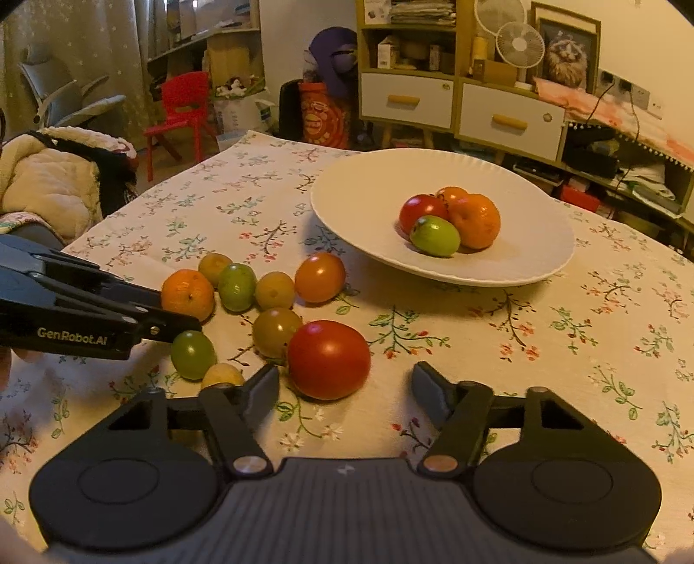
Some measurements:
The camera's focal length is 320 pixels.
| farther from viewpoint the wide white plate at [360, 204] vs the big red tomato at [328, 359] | the wide white plate |
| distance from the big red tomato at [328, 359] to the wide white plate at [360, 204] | 15.5 centimeters |
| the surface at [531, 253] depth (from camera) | 20.3 centimeters |
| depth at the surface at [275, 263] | 24.2 centimeters |
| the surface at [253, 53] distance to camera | 143.7 centimeters |
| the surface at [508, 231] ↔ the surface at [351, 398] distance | 18.6 centimeters |
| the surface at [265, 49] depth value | 137.8 centimeters |
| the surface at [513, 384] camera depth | 15.2 centimeters |
